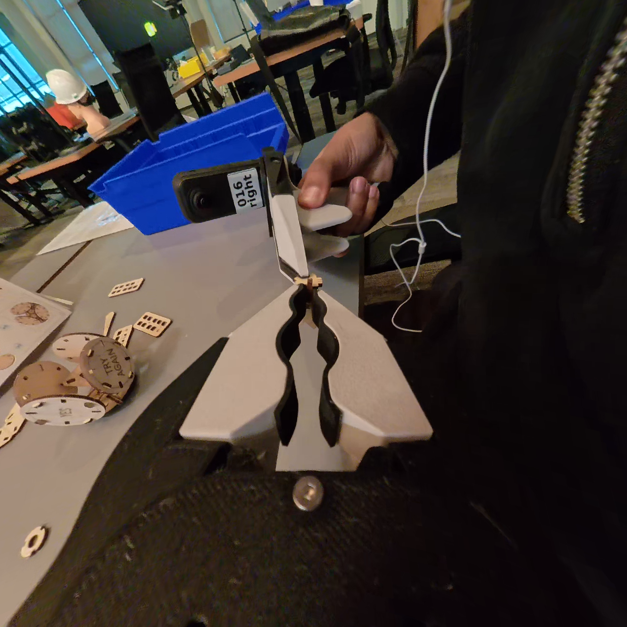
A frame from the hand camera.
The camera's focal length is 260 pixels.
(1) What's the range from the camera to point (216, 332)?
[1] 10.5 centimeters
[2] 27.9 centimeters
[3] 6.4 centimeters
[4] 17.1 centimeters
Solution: [2] 27.9 centimeters
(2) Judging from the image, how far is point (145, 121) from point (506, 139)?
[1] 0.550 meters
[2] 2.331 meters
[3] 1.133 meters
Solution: [2] 2.331 meters
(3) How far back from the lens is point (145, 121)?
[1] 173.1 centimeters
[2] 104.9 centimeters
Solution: [1] 173.1 centimeters
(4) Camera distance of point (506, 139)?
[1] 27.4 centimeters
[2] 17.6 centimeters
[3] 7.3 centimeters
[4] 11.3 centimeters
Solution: [4] 11.3 centimeters
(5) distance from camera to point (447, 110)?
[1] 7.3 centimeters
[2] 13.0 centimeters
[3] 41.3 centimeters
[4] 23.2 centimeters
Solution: [4] 23.2 centimeters
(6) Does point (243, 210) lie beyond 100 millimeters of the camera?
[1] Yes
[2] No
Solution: [1] Yes
